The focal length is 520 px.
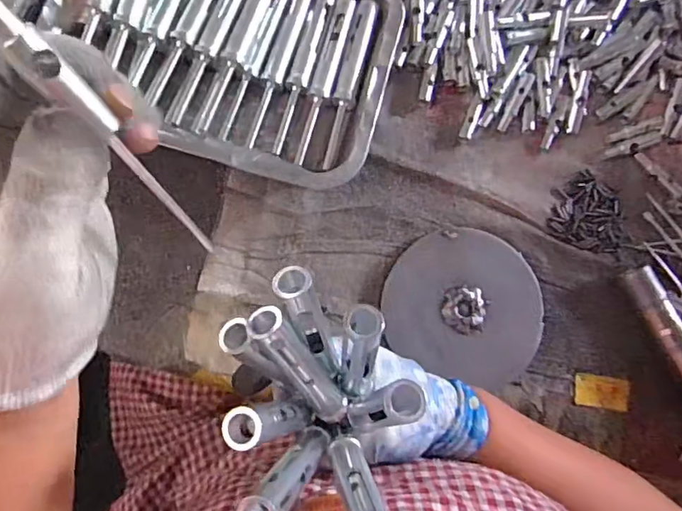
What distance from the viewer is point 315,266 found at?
40.8cm

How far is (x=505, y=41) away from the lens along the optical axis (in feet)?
1.44

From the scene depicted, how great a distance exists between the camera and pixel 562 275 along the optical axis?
440 mm

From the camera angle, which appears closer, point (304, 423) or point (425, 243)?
point (304, 423)

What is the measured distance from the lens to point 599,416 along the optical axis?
428 millimetres

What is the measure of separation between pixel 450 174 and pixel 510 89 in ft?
0.29

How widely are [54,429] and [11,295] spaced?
0.10 m

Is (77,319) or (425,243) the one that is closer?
(77,319)

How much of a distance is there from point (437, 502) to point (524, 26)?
0.37m

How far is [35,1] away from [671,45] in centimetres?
51.7

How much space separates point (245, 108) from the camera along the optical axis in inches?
16.38

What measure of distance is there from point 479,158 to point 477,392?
19.8cm

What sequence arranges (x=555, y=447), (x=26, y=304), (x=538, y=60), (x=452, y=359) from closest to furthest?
(x=26, y=304)
(x=555, y=447)
(x=452, y=359)
(x=538, y=60)

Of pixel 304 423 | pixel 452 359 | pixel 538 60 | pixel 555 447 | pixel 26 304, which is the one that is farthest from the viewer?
pixel 538 60

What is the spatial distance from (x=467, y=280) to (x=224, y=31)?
26.9 centimetres

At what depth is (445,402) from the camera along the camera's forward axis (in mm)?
330

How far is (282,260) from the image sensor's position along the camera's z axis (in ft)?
1.33

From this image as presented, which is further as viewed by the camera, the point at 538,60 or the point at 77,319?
the point at 538,60

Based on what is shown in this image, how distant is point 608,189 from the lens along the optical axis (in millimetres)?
452

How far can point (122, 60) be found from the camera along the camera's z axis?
1.278ft

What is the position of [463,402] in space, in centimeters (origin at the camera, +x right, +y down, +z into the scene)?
(7.9, 9.5, 33.9)

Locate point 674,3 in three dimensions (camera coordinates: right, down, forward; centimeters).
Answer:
(28.4, -21.6, 45.5)

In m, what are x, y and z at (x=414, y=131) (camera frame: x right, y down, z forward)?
(0.061, -0.104, 0.441)
